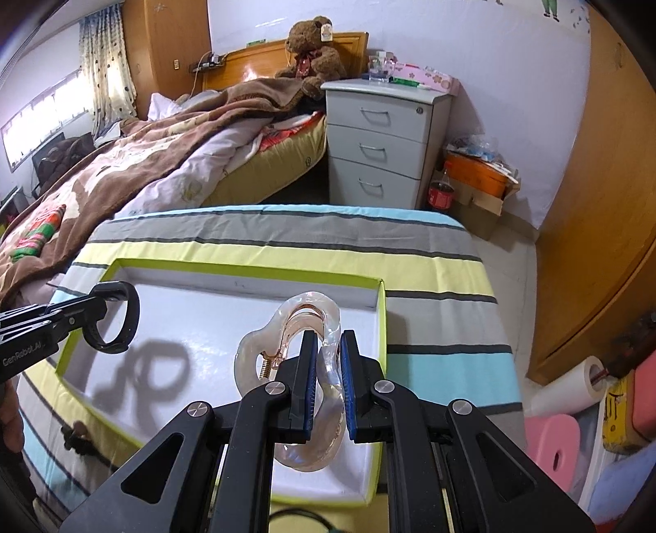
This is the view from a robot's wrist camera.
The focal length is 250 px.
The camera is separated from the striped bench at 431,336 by 18.2cm.
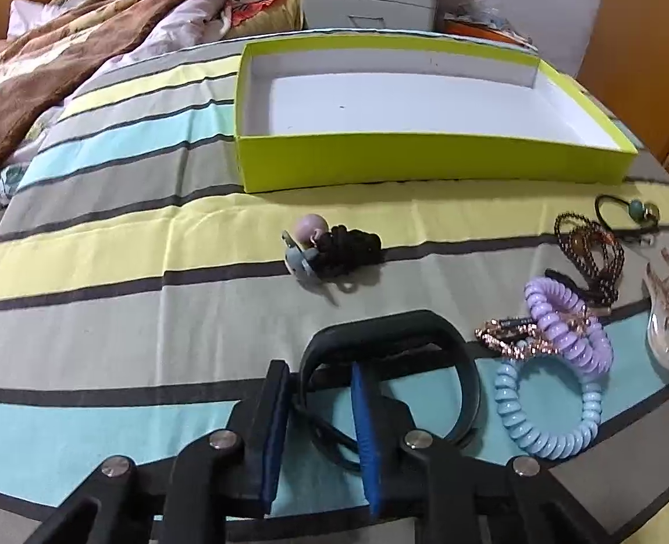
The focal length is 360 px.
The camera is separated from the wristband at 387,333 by 12.4cm.
